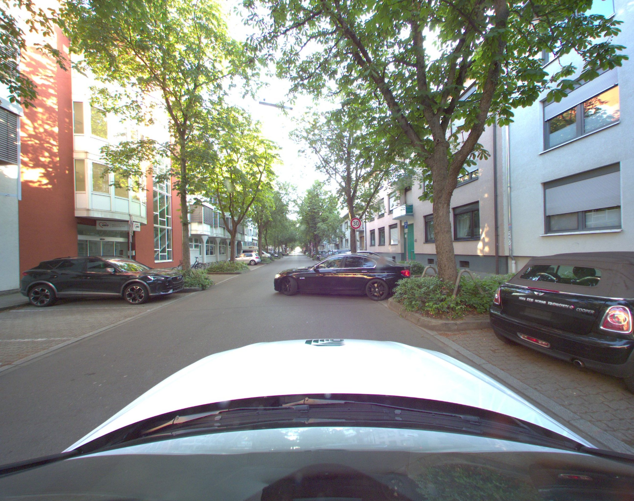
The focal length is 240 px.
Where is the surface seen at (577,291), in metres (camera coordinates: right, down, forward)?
(2.89, 0.47, 2.68)

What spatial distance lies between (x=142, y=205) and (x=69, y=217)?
3712 millimetres

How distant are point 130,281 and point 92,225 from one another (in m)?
9.18

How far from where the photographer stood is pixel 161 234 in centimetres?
2001

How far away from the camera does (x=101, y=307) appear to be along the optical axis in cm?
722

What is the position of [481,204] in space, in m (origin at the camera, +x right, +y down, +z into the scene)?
(7.84, -2.16, 11.61)

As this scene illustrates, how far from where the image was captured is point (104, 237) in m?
14.1

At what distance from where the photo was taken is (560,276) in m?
3.02

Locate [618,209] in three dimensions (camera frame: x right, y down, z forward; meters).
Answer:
(8.34, -1.10, 6.67)

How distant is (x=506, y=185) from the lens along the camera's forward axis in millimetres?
10249

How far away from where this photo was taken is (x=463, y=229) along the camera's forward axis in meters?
13.8

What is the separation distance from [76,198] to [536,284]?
1764 centimetres

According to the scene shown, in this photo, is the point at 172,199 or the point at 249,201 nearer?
the point at 249,201

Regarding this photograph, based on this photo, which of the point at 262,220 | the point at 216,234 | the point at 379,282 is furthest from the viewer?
the point at 262,220

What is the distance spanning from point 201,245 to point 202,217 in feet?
15.4

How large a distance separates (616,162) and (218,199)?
65.0ft

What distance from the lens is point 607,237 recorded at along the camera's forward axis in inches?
273

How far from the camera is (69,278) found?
24.3ft

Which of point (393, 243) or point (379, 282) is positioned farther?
point (393, 243)

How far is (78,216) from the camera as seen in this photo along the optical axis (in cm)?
1180

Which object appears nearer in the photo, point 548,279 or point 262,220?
point 548,279

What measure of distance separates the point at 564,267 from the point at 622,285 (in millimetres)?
500

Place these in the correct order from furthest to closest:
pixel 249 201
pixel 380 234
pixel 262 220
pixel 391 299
pixel 262 220, pixel 380 234, pixel 249 201, pixel 391 299
